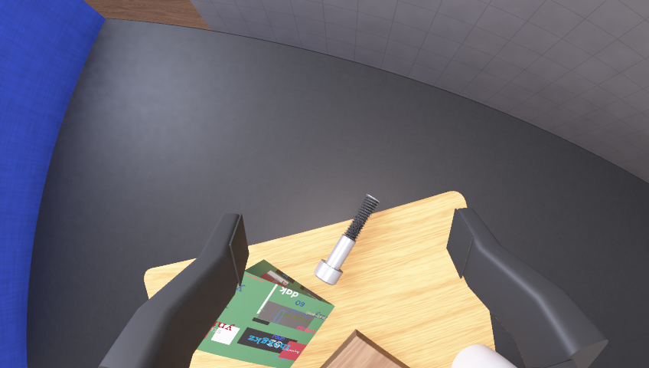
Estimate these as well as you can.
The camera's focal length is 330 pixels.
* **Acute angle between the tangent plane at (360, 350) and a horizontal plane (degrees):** 0
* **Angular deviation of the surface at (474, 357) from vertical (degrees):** 3
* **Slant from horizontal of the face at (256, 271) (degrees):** 89
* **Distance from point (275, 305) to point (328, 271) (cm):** 6
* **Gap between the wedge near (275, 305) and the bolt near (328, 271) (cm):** 2
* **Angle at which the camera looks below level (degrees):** 84
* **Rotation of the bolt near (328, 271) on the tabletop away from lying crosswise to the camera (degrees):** 59
